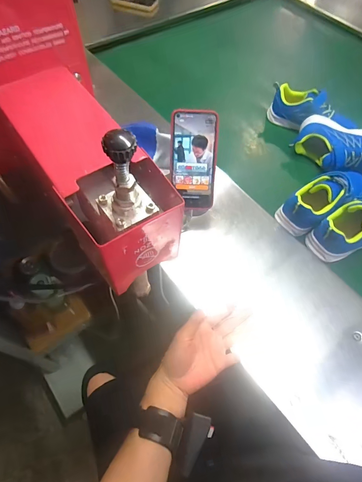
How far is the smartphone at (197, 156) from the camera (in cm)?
50.9
